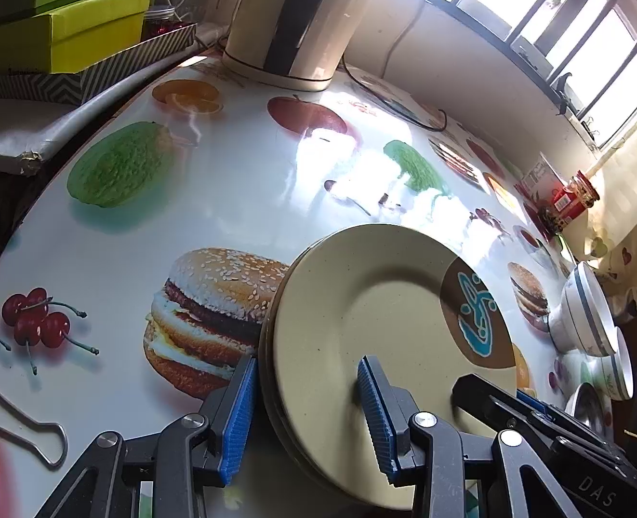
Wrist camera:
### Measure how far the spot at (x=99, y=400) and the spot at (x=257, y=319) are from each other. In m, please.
It's about 0.087 metres.

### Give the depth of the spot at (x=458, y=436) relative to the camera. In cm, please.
About 6.4 centimetres from the camera.

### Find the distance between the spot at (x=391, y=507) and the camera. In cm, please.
Depth: 8.4 centimetres.

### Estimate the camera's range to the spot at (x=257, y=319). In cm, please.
Maybe 14.2 centimetres.

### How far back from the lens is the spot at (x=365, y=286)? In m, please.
0.146 metres or so.

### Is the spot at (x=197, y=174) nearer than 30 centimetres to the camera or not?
yes

